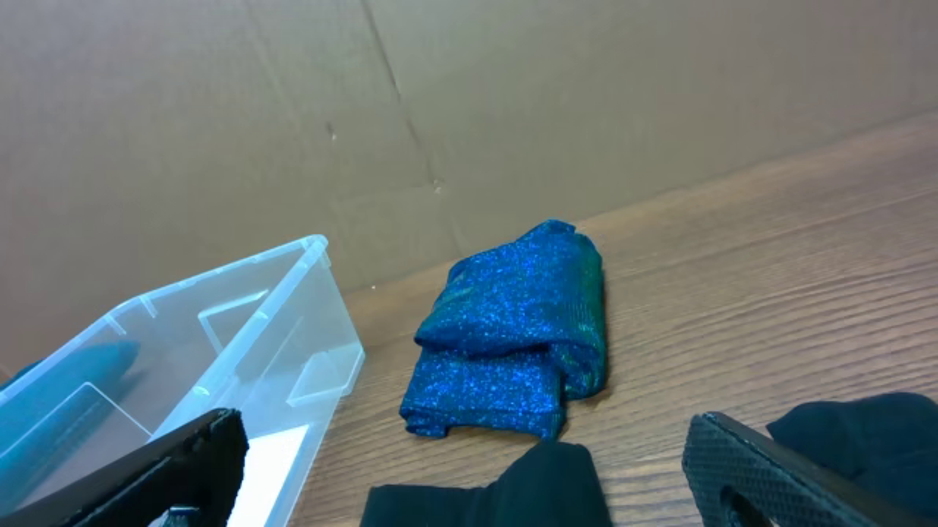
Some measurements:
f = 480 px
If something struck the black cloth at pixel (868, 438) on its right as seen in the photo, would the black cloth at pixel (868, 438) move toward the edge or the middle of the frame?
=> The middle
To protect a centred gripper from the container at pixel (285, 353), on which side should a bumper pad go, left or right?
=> Left
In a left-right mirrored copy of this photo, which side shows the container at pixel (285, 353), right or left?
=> Right
